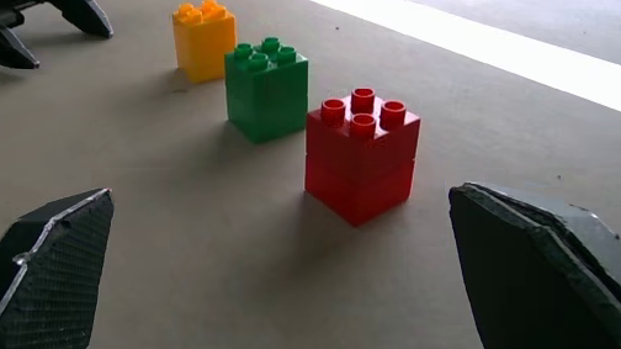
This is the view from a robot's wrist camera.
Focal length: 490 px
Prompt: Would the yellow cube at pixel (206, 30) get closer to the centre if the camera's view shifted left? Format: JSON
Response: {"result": "yes"}

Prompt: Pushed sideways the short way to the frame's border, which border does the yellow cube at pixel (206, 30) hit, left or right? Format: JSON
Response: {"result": "left"}

